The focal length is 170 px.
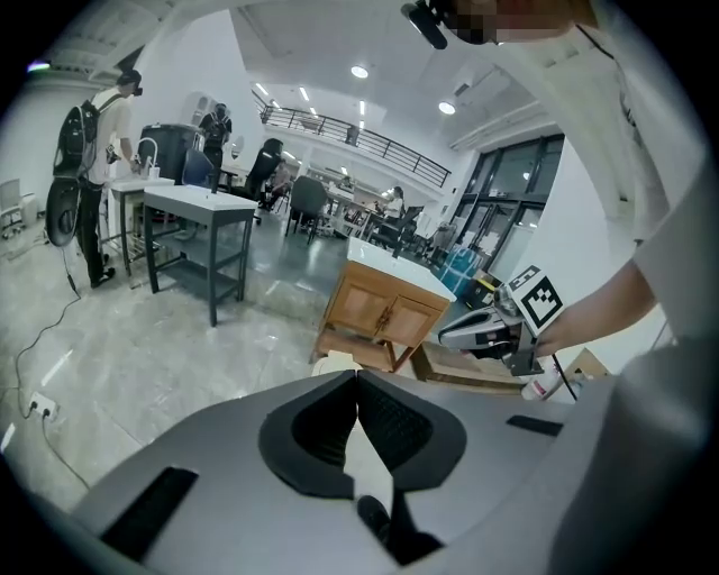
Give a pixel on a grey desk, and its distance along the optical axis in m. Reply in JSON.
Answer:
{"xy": [208, 226], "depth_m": 0.646}

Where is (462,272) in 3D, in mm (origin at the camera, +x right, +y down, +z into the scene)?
(1799, -282, 2570)

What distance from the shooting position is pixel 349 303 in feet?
2.719

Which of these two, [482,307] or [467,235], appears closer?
[482,307]

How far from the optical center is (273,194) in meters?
3.209

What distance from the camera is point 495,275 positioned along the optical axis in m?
2.967

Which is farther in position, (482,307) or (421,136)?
(421,136)

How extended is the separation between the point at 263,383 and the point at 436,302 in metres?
1.018

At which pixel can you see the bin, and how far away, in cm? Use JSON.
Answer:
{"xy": [333, 362], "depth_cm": 65.2}

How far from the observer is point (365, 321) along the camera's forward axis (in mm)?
869

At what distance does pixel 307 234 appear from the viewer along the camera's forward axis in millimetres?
2551

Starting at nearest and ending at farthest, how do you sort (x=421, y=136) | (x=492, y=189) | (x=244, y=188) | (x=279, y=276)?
(x=279, y=276)
(x=244, y=188)
(x=492, y=189)
(x=421, y=136)

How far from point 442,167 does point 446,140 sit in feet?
3.450

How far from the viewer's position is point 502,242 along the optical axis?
2.917 meters

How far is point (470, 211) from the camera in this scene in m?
4.128

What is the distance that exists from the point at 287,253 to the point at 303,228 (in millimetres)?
1173

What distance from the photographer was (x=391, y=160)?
4912 mm

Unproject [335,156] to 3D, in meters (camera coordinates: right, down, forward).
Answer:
(-0.660, -4.458, 4.838)

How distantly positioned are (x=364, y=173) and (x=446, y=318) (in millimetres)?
5413
